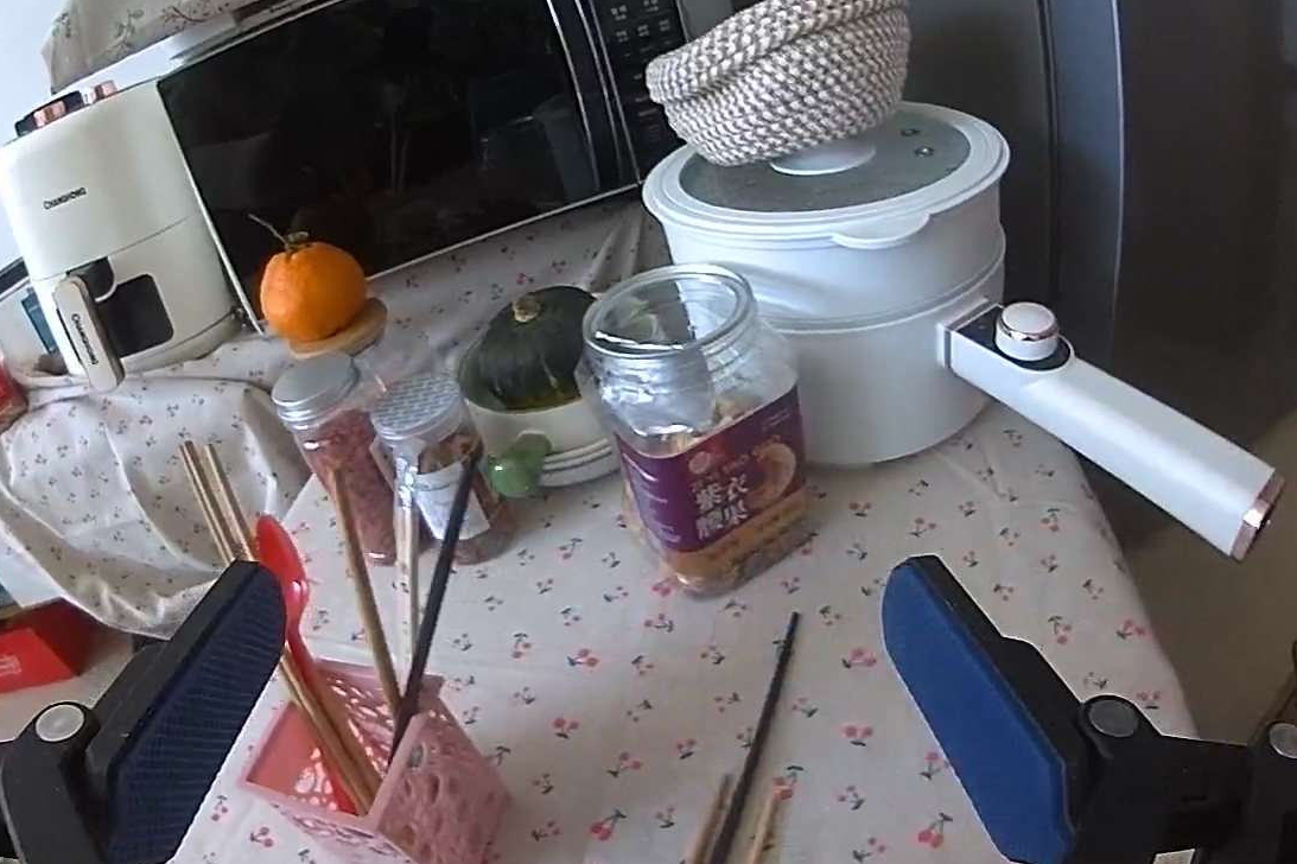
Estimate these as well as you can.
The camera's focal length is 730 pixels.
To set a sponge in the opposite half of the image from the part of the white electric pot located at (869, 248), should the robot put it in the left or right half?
left

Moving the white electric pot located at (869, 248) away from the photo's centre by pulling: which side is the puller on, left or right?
right

